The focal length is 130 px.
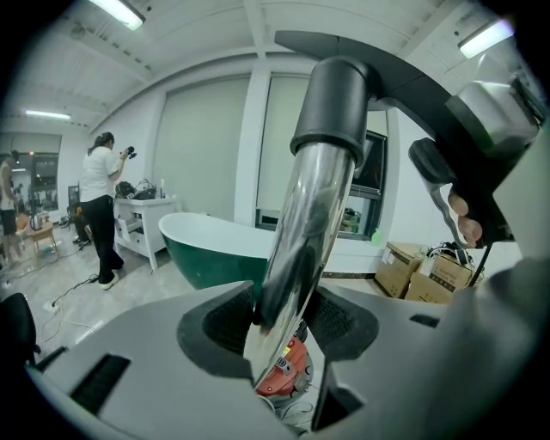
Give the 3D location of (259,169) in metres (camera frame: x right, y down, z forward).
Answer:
(-0.197, -0.560, 1.452)

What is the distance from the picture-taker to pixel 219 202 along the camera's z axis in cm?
154.6

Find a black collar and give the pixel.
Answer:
[337,107]

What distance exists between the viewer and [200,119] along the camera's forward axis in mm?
1361

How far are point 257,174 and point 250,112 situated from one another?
0.714m

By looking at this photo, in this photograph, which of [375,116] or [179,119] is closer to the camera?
[375,116]

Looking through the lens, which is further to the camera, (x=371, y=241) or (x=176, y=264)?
(x=371, y=241)

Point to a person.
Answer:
(98, 205)

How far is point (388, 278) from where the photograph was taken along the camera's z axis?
3.629 feet

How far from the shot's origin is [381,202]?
143.8 cm

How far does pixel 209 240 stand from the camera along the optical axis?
1.188 meters

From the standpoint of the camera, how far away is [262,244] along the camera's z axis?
1240 mm

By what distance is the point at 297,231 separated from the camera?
0.187ft

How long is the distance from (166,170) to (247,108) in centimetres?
143.8

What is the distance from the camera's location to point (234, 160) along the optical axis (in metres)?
1.445

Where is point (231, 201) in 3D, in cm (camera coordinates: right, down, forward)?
(-55.6, -19.9, 153.8)

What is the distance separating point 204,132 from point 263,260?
1.746 m

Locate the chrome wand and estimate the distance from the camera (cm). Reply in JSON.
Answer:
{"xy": [300, 233], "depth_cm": 5.7}

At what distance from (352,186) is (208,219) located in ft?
5.704

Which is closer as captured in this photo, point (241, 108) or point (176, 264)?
point (176, 264)
